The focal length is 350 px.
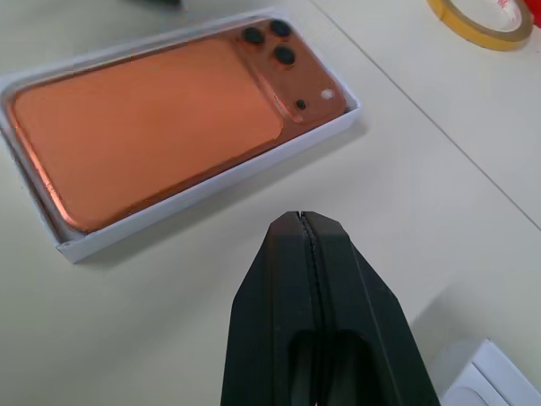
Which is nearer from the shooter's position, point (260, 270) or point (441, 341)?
point (260, 270)

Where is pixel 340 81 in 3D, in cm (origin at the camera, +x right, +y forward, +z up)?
(4.5, 22.6, 7.9)

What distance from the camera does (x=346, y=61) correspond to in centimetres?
27.1

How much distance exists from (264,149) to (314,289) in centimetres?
12.8

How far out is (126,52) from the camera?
0.195 meters

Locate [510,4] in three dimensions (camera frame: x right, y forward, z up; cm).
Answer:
(24.5, 35.4, 20.2)

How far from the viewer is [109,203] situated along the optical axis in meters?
0.152

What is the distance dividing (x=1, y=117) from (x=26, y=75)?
0.088 feet

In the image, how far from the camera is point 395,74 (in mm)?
278

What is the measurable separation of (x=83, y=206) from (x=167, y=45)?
107 mm

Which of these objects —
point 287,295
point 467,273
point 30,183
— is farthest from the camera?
point 467,273

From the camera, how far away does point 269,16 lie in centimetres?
26.8

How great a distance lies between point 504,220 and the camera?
9.40 inches

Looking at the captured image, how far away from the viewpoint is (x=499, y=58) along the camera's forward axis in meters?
0.330

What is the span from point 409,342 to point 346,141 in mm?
191

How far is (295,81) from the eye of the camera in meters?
0.213

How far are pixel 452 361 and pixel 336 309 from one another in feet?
0.495

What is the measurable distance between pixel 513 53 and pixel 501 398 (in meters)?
0.320

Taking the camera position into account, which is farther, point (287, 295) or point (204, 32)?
point (204, 32)

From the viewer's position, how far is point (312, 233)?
80mm

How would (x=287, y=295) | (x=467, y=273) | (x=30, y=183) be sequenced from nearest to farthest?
1. (x=287, y=295)
2. (x=30, y=183)
3. (x=467, y=273)

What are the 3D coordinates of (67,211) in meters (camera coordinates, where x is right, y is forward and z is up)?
(-0.084, 0.145, -0.004)

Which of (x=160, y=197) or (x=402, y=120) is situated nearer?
(x=160, y=197)
